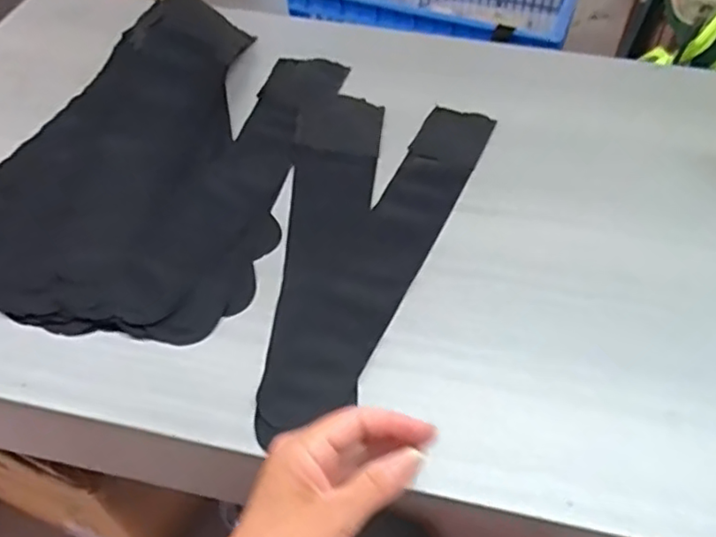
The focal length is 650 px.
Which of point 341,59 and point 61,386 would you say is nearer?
point 61,386

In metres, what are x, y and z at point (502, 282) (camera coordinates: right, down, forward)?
(0.130, 0.012, 0.580)

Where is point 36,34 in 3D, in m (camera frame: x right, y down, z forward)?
(-0.396, -0.288, 0.796)

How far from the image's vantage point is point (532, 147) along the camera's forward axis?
687mm

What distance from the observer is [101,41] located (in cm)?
73.0

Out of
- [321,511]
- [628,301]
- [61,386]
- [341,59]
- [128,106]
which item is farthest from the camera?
[341,59]

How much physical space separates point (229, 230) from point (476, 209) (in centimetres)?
23.9

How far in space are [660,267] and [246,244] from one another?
1.232 ft

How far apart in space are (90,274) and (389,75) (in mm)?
418

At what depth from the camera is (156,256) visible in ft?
1.846

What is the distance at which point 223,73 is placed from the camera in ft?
2.401

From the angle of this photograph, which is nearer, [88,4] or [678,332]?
[678,332]

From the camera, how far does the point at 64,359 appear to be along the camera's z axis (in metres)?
0.523

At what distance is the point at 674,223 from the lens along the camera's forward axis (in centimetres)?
61.0

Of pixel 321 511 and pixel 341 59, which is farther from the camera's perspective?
pixel 341 59

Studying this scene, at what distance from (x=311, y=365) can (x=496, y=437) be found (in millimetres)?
154

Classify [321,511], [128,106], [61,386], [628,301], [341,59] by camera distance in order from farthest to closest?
[341,59], [128,106], [628,301], [61,386], [321,511]

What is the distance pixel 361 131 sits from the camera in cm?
70.7

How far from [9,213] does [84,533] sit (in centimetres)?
46.9

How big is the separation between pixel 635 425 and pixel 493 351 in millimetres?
120

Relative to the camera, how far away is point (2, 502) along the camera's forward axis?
0.858m

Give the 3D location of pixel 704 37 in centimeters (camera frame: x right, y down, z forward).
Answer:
(45.1, -30.1, 84.2)

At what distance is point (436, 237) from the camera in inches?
24.10
